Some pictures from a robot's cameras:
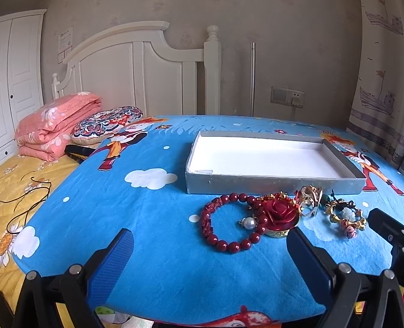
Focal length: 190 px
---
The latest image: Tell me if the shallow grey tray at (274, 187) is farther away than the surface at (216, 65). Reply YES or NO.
NO.

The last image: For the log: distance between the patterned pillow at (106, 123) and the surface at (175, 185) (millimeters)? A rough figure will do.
599 mm.

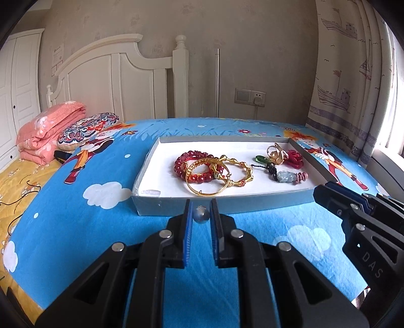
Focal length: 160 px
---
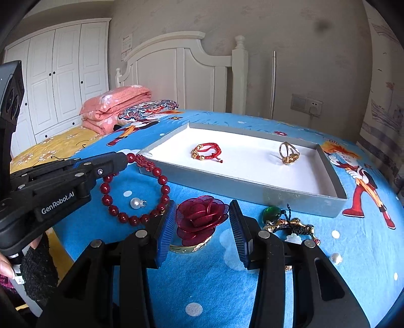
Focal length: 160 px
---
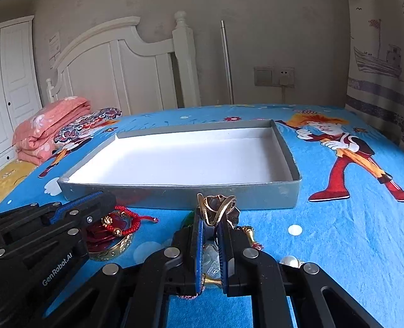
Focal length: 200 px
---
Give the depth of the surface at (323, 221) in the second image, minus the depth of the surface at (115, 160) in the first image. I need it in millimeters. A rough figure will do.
-196 mm.

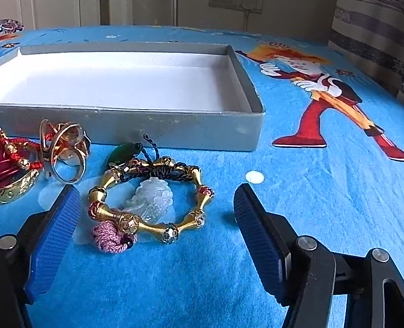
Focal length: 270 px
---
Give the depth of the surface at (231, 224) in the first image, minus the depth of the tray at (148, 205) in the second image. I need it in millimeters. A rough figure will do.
37 mm.

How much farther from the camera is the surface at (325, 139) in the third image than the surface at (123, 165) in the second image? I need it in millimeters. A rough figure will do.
102 mm.

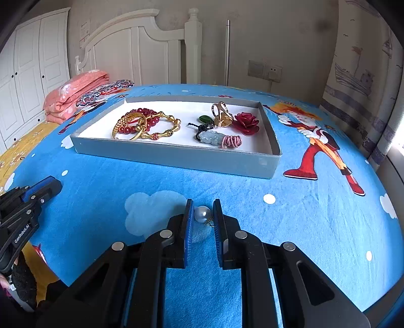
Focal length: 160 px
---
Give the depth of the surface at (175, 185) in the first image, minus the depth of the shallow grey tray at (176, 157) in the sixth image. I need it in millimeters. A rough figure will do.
108 mm.

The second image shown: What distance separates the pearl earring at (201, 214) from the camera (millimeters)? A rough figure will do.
110 mm.

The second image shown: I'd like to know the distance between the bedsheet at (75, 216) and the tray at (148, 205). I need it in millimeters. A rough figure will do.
118 mm.

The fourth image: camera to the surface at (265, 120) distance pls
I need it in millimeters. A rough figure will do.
294 mm.

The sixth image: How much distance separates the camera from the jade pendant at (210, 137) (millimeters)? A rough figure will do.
195 mm.

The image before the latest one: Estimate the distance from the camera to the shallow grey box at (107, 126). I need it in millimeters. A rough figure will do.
177 mm.

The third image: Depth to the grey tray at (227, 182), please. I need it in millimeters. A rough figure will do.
170 mm.

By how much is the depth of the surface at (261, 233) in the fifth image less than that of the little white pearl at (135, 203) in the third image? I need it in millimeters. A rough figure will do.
74 mm.

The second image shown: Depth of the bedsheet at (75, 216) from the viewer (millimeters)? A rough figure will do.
154 mm.

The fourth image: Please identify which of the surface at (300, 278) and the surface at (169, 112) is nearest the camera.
The surface at (300, 278).

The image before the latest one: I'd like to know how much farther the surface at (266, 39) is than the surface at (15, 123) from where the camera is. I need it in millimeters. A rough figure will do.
330 mm.

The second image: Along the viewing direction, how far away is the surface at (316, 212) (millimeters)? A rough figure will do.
168 mm.

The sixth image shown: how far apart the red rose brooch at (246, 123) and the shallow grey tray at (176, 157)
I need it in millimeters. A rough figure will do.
120 mm.

